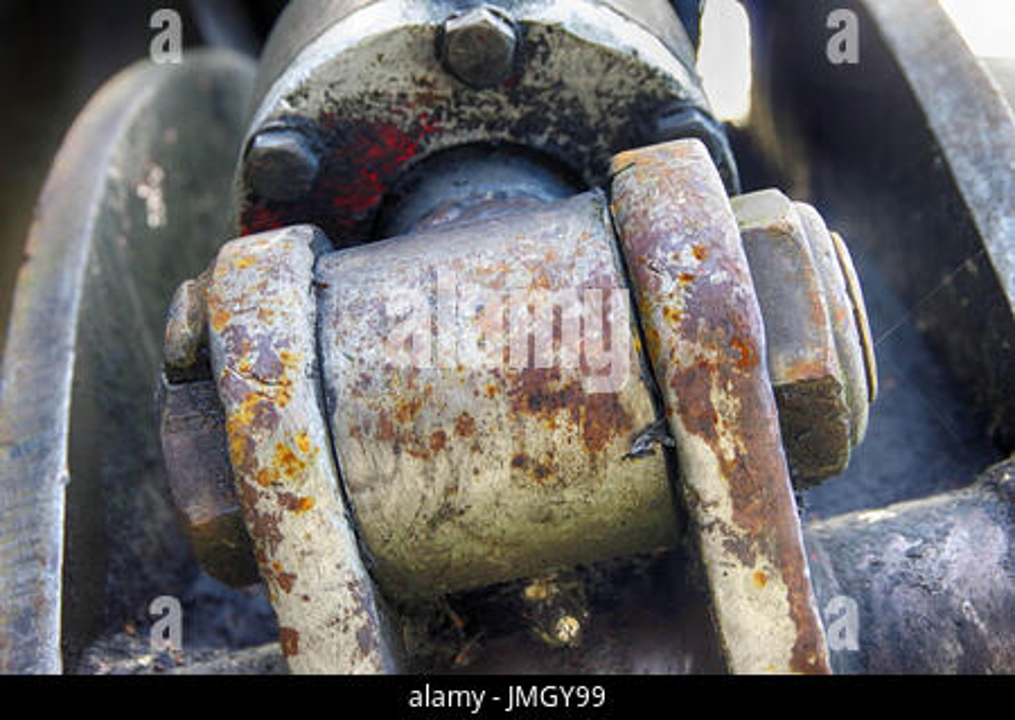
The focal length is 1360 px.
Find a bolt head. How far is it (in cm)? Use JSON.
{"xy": [695, 129], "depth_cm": 43.2}
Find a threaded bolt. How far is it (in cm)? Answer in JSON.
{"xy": [283, 163], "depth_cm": 42.9}
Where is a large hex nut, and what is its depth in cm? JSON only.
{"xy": [799, 337], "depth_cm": 33.7}
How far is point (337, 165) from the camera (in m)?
0.446
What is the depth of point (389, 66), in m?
0.423
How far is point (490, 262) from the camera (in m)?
0.346
